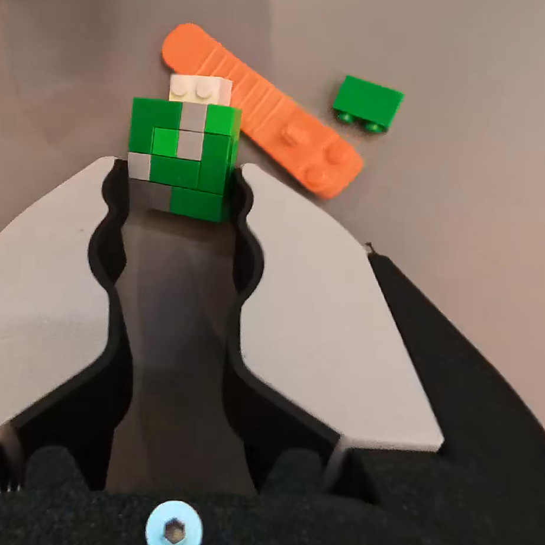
depth at pixel column 213, row 43	5.4 inches
pixel column 306, row 128 depth	5.3 inches
pixel column 251, row 177 behind pixel column 519, row 419 (depth)	1.6 inches
measured depth of pixel column 261, row 474	5.9 inches
pixel column 529, row 167 depth value	5.3 inches
lens-to-pixel column 49, row 127 distance	6.1 inches
real distance pixel column 49, row 127 to pixel column 251, row 177	3.5 inches
